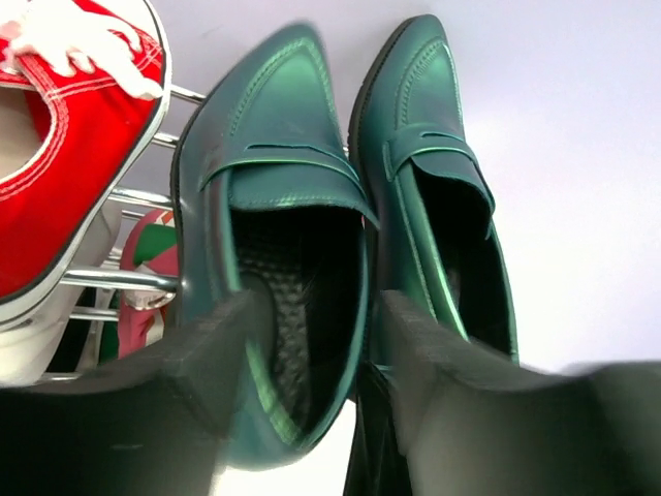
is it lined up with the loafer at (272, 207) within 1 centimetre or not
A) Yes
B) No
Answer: B)
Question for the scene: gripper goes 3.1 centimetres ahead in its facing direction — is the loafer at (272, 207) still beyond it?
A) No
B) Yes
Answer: B)
